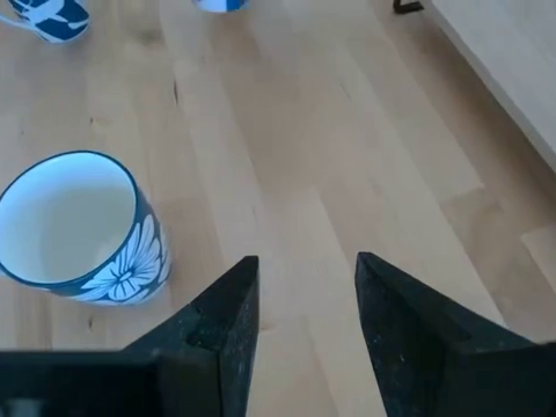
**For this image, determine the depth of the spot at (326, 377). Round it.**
Approximately 11 inches.

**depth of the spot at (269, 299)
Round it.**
11 inches or so.

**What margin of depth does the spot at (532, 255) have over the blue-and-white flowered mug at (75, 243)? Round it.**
Around 4 inches, I think.

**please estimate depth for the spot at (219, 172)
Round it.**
Close to 13 inches.

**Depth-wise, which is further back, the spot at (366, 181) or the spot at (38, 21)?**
The farther one is the spot at (38, 21).

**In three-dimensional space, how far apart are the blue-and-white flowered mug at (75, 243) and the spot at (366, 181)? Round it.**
Roughly 9 inches.

